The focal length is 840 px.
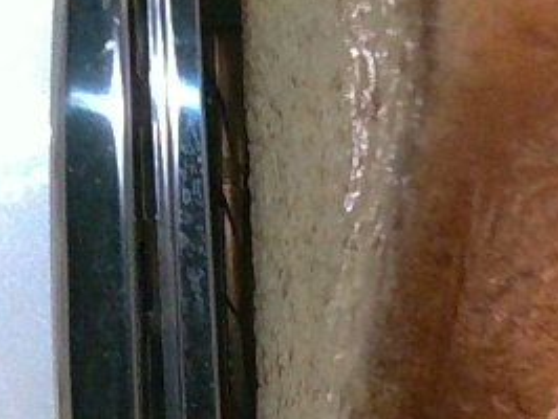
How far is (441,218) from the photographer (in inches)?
2.46

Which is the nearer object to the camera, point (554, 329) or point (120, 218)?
point (554, 329)

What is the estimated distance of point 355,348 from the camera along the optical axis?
67 mm

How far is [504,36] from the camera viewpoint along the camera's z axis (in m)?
0.062

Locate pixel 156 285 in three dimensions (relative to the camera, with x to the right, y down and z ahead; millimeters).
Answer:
(-25, 16, 169)

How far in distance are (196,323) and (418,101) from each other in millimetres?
111

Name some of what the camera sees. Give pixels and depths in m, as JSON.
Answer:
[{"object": "slice", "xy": [441, 218], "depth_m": 0.062}]

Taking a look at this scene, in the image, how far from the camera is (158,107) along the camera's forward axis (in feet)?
0.599

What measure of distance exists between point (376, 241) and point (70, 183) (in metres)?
0.121

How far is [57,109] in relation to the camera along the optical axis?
0.183 metres

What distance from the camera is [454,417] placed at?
0.211 ft

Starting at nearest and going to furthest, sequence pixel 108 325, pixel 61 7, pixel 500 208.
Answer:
pixel 500 208
pixel 108 325
pixel 61 7

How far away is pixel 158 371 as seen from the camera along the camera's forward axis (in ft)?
0.531

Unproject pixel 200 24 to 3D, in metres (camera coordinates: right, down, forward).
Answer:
(-0.017, -0.040, 0.192)

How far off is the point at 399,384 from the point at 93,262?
0.115m

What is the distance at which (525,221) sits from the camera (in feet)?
0.203

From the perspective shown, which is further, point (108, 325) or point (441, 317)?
point (108, 325)
